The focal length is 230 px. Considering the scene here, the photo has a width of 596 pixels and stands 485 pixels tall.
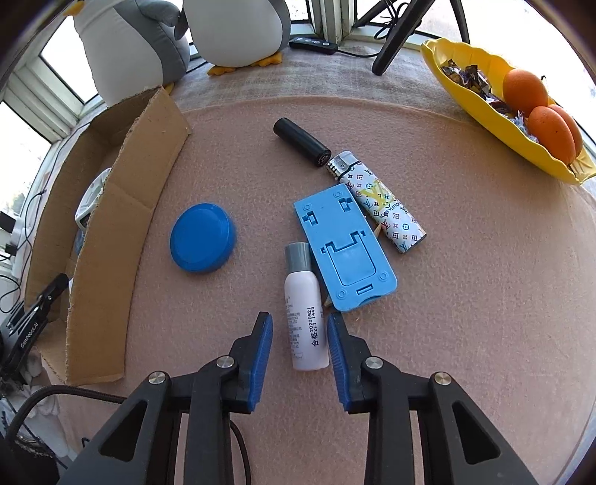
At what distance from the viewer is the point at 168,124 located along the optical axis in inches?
6.10

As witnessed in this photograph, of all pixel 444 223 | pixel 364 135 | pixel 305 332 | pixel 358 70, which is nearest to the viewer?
pixel 305 332

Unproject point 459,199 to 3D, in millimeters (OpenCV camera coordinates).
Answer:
(123, -46, 141)

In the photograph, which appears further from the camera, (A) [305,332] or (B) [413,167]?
(B) [413,167]

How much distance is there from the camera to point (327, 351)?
0.396 feet

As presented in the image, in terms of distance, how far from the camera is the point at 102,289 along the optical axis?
0.120 m

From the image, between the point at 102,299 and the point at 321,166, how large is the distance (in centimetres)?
19.1

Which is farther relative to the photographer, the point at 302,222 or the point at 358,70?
the point at 358,70

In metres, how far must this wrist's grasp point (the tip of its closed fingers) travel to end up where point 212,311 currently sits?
0.062

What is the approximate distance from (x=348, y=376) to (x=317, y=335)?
0.044 meters

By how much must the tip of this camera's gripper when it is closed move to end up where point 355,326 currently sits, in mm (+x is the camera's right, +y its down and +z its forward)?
(33, 4, 3)

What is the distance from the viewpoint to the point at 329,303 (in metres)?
0.130

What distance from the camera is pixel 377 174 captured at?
0.506 feet

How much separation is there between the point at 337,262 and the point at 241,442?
139 mm

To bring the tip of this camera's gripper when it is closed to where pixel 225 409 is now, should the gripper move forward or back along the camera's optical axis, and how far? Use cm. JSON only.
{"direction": "back", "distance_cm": 6.8}

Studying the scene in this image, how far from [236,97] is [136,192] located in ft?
0.500

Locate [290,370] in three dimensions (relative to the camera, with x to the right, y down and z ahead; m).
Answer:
(-0.005, 0.069, 0.130)

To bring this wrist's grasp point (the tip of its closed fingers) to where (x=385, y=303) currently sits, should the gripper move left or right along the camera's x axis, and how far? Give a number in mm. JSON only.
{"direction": "right", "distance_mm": 52}

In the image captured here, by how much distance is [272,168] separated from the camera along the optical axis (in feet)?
0.546

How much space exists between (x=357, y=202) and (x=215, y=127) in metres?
0.159

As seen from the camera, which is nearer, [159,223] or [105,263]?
[105,263]

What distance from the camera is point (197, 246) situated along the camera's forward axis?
5.69 inches

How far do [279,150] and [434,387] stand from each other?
0.182 metres

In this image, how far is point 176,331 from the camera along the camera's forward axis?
0.145 metres

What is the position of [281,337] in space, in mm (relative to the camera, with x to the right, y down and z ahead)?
(-11, 48, 136)

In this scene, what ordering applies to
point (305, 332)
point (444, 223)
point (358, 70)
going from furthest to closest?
1. point (358, 70)
2. point (444, 223)
3. point (305, 332)

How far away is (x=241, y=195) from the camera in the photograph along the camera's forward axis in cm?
16.4
